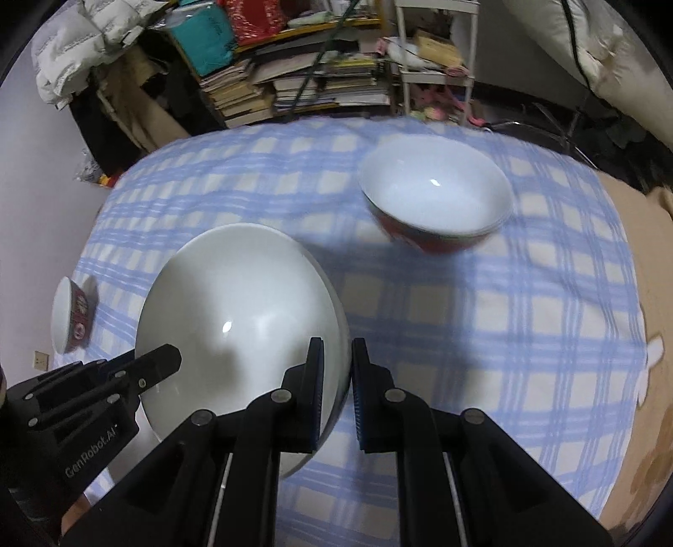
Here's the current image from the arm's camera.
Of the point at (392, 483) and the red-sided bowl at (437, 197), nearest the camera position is the point at (392, 483).
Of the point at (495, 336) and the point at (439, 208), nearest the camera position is the point at (495, 336).
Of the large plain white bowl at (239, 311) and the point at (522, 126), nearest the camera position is the large plain white bowl at (239, 311).
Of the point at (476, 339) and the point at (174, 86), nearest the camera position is the point at (476, 339).
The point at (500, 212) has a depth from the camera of 0.149m.
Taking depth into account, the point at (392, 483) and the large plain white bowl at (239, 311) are 0.164m apart.
